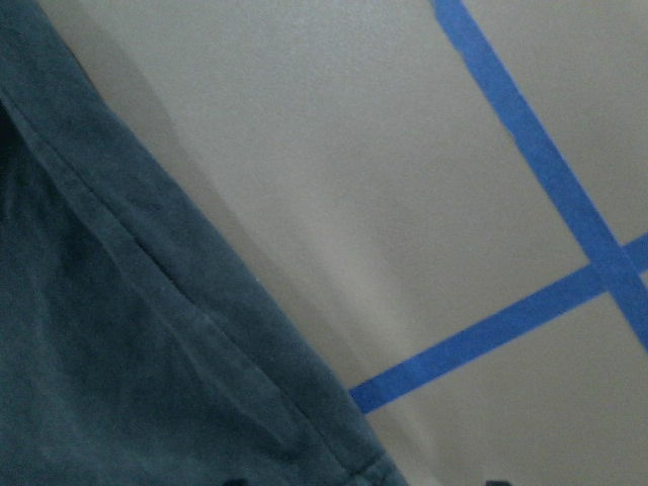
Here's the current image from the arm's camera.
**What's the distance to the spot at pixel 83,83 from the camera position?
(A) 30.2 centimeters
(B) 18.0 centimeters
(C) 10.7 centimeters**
(B) 18.0 centimeters

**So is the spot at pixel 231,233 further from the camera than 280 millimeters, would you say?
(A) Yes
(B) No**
(B) No

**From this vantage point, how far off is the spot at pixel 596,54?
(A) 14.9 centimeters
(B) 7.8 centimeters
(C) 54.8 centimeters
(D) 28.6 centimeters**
(A) 14.9 centimeters

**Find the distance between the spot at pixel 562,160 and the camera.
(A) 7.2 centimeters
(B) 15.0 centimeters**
(B) 15.0 centimeters

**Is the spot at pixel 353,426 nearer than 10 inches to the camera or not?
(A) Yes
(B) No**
(A) Yes

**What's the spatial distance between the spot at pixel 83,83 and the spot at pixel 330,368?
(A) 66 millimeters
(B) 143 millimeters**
(B) 143 millimeters

